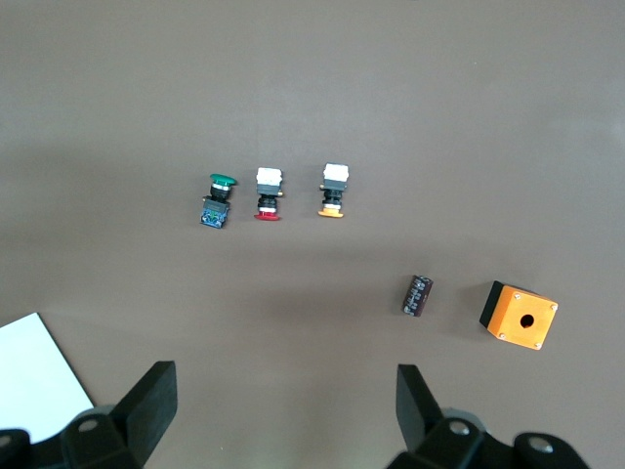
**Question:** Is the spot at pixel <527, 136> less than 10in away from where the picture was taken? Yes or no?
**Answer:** No

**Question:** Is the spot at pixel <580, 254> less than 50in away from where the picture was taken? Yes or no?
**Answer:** Yes

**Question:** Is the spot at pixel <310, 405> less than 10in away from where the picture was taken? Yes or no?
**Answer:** No

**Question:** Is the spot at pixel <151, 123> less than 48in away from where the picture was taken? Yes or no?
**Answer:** Yes

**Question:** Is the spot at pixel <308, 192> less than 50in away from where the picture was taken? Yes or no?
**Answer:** Yes

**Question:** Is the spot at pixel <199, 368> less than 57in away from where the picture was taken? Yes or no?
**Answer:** Yes

